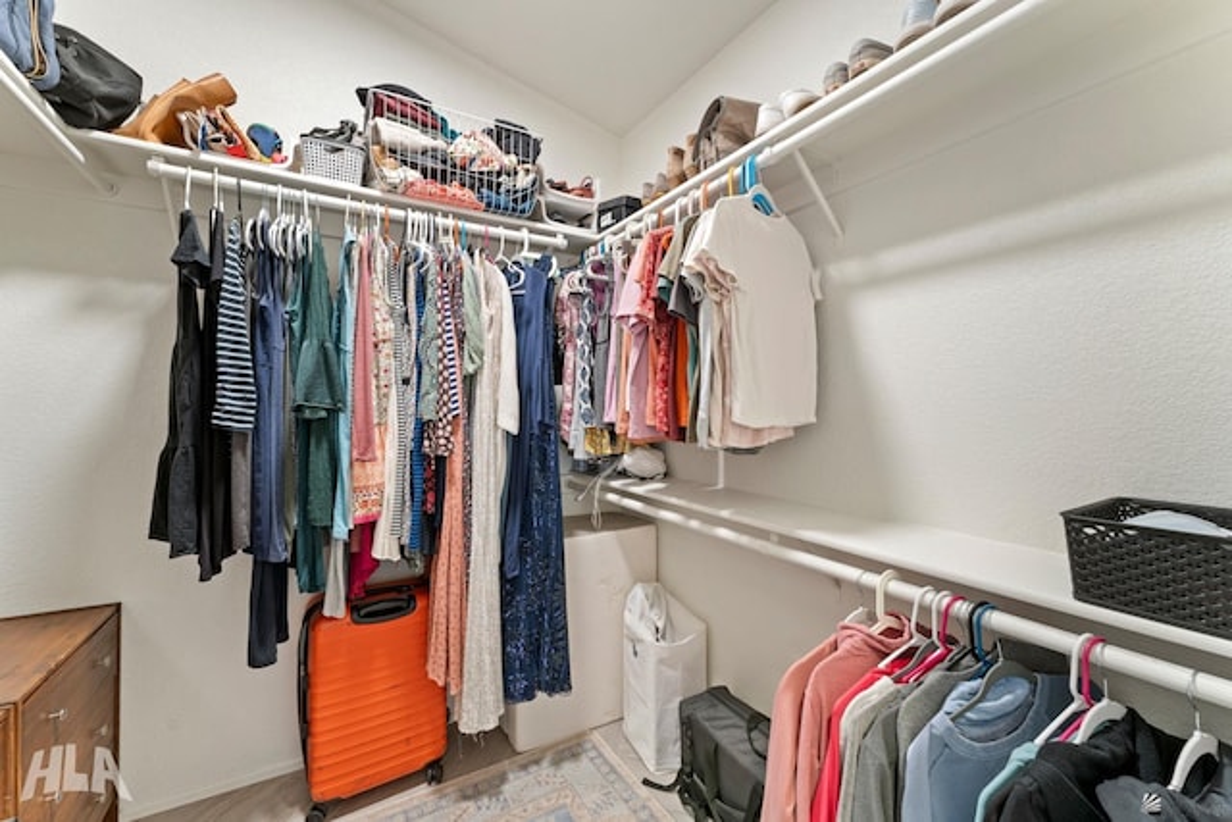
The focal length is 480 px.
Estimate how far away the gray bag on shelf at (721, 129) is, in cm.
138.9
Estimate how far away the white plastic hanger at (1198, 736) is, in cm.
63.0
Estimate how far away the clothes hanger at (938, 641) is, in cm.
92.0
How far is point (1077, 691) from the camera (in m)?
0.740
